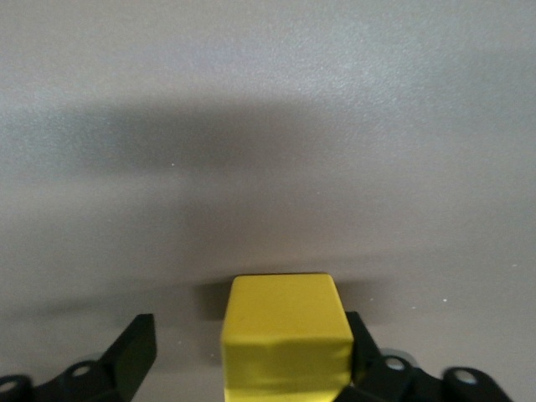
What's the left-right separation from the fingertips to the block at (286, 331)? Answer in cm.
Right: 1.7 cm.

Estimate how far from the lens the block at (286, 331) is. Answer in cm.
Around 13.0 cm.

